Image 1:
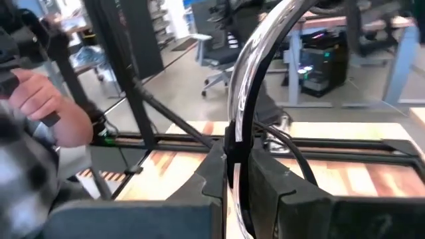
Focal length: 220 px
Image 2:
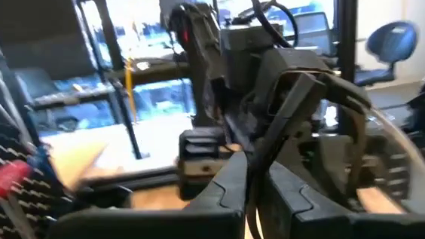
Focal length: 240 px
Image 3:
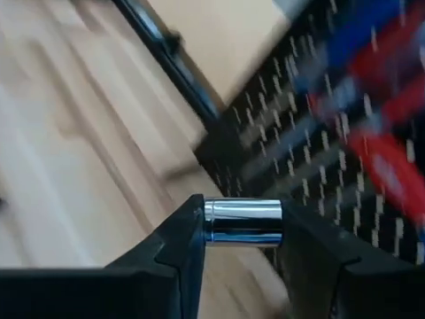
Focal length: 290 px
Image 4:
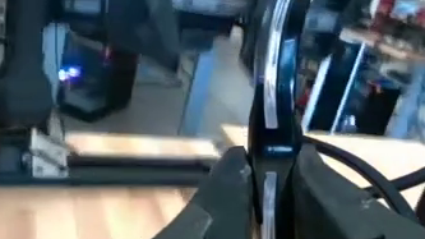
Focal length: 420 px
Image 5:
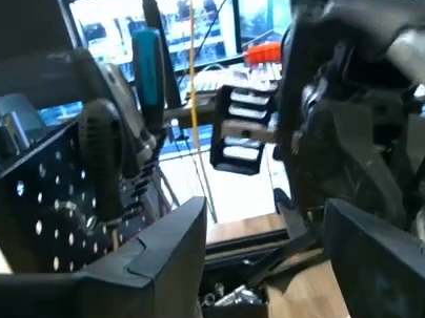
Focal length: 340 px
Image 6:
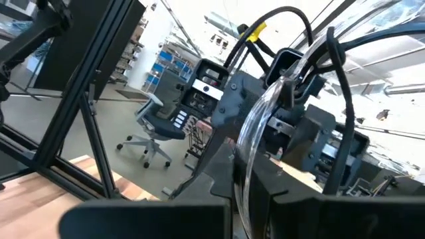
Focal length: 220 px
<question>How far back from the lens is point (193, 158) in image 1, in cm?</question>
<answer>It's about 67 centimetres away.</answer>
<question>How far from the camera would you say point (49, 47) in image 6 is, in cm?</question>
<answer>About 255 centimetres.</answer>
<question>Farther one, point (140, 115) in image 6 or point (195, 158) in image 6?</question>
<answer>My answer is point (195, 158) in image 6.</answer>
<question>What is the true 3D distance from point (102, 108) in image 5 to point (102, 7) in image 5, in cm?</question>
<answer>About 341 centimetres, straight-line.</answer>
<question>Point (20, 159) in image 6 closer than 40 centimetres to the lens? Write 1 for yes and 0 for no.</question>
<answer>0</answer>
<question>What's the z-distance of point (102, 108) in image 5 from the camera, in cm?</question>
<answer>Looks like 21 centimetres.</answer>
